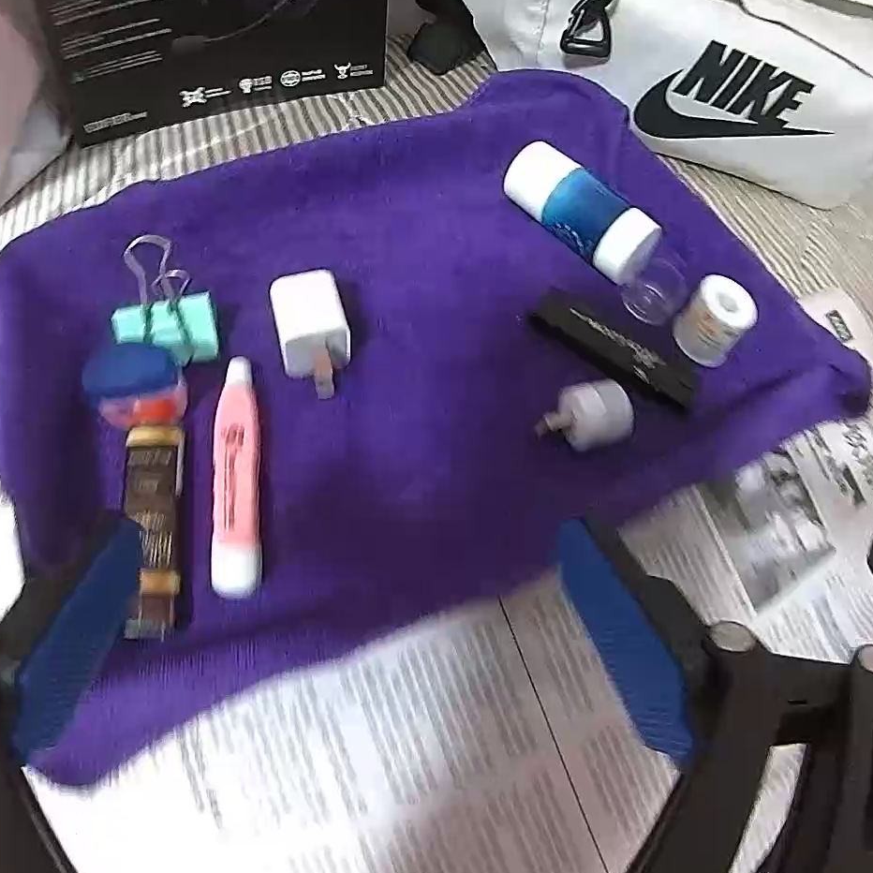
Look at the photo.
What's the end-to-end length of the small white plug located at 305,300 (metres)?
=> 0.049 metres
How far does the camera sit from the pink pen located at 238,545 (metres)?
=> 0.181 metres
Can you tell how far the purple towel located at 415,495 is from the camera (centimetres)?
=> 20.3 centimetres
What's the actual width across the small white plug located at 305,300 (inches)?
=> 1.0 inches
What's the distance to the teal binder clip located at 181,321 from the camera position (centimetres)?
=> 22.7 centimetres
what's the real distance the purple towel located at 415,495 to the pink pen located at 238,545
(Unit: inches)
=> 2.6 inches
